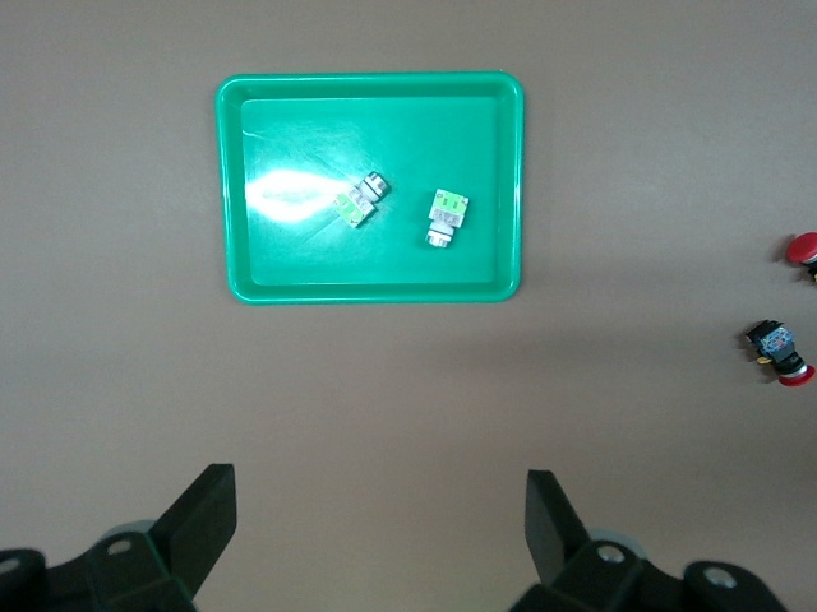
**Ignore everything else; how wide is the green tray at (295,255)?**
0.336 m

